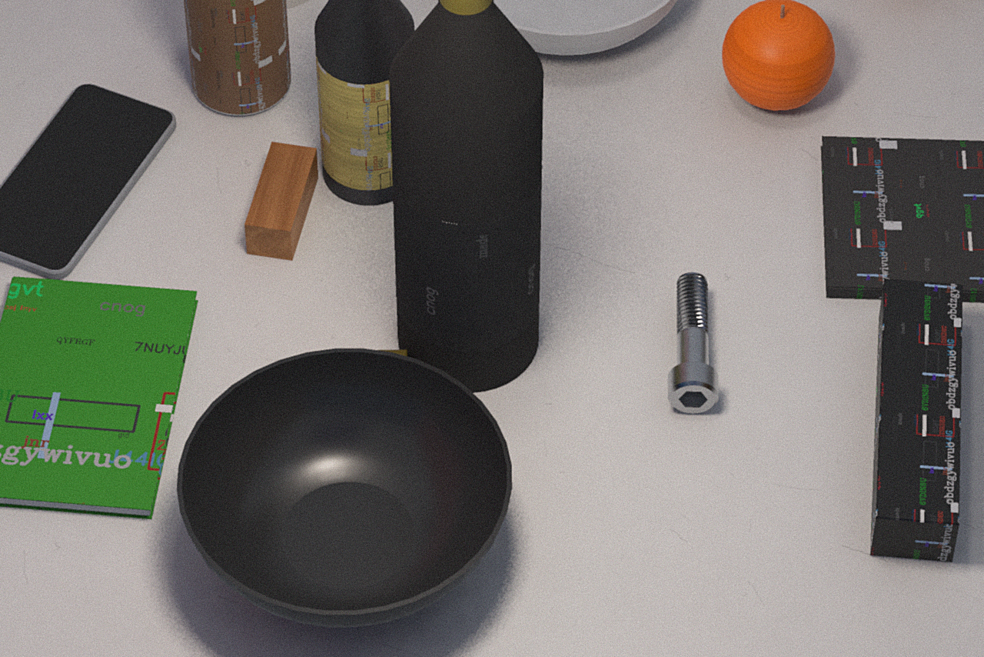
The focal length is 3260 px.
How much distance separates the camera from the bolt at (x=693, y=349)?
Options: 387 centimeters | 199 centimeters
199 centimeters
How far into the scene is the book at (x=89, y=393), counting from the camera?
Options: 199 centimeters | 132 centimeters
199 centimeters
How long would a straight line from the book at (x=89, y=393) to the bolt at (x=693, y=349) be?
Options: 37 centimeters | 20 centimeters
37 centimeters
What is the distance between the box at (x=917, y=421) and the block at (x=281, y=201), measured point to point?
Options: 94 centimeters | 64 centimeters | 139 centimeters | 43 centimeters
43 centimeters
what is distance of the block at (x=281, y=201) to the camera
Options: 206 centimeters | 47 centimeters | 432 centimeters | 99 centimeters
206 centimeters
Is the box at (x=917, y=421) out past 100 centimeters from the camera?
Options: No | Yes
Yes
What's the 3D distance the spot at (x=787, y=68) to the spot at (x=495, y=518)?
Options: 67 centimeters | 40 centimeters
40 centimeters
